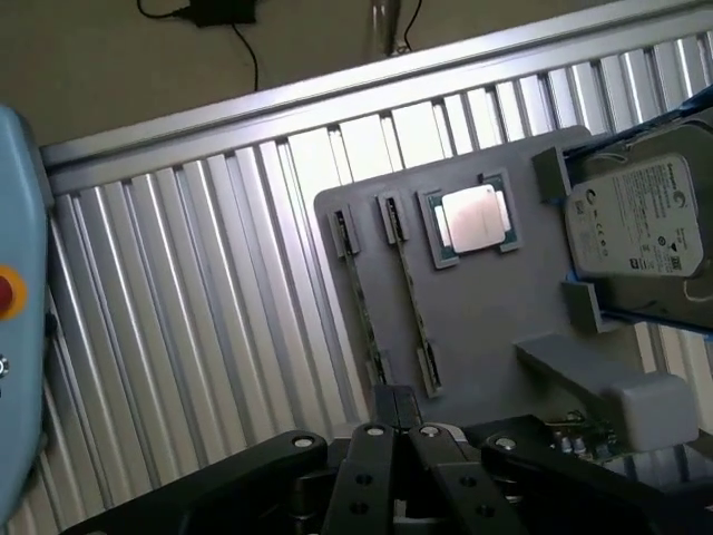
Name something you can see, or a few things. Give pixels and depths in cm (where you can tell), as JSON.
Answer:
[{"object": "tan-brown floor", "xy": [101, 67], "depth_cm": 117.9}, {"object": "pale rail", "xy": [334, 95], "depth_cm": 32.6}, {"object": "black cable", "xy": [256, 74]}, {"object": "small black box", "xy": [223, 12]}]

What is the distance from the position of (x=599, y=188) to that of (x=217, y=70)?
3.802 ft

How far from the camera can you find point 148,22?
117.2 centimetres

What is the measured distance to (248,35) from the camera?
1164 millimetres

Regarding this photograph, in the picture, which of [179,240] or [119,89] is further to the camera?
[119,89]

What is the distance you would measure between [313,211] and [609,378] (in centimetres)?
21.5

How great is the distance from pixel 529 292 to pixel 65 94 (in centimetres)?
135.9

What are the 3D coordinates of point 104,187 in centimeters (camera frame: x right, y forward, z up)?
(-18.9, 32.6, 6.4)

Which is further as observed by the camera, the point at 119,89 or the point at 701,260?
the point at 119,89

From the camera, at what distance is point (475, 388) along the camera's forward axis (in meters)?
0.322

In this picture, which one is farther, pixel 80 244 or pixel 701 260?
pixel 80 244

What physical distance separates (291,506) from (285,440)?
1.4cm

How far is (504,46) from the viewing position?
32.0 cm

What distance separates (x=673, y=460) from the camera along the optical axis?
1.097ft

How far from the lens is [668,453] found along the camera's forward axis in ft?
1.096

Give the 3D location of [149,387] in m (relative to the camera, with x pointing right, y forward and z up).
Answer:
(-0.157, 0.332, -0.087)

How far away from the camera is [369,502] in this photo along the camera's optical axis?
78 millimetres

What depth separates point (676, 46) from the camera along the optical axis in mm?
325
